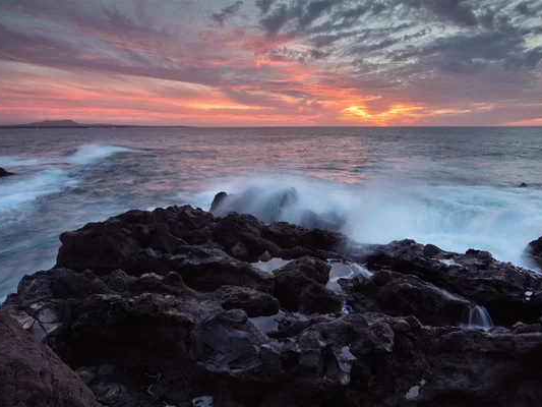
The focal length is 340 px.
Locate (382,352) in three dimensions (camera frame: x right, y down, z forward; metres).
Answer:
(1.62, 2.15, 4.89)

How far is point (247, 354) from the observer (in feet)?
15.8

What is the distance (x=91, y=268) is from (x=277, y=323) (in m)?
5.25

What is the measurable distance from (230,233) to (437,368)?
6379 mm

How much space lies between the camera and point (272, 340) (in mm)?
5032

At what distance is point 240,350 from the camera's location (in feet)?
16.0

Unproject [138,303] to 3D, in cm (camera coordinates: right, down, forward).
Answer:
(-210, 159, 541)

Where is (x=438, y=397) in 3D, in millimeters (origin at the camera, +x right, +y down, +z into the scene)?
(2279, 2631, 4582)

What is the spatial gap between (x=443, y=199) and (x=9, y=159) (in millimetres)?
47229

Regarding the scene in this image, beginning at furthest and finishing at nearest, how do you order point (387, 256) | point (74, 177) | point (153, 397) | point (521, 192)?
point (74, 177) > point (521, 192) > point (387, 256) > point (153, 397)

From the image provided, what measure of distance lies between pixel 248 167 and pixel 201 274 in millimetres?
26353

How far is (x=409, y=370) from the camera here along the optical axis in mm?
4979

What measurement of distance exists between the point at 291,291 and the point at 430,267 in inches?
147

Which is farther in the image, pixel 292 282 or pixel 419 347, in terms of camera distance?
pixel 292 282

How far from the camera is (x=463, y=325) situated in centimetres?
664

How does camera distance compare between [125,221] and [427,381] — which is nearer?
[427,381]

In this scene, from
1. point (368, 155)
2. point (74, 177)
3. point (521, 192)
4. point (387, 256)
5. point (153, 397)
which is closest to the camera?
point (153, 397)

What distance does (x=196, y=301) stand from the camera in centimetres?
607

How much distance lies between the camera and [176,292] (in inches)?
251

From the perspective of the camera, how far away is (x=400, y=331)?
17.4ft

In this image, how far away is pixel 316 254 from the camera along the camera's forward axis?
975cm

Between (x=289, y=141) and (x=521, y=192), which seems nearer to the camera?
(x=521, y=192)

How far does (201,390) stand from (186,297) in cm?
183
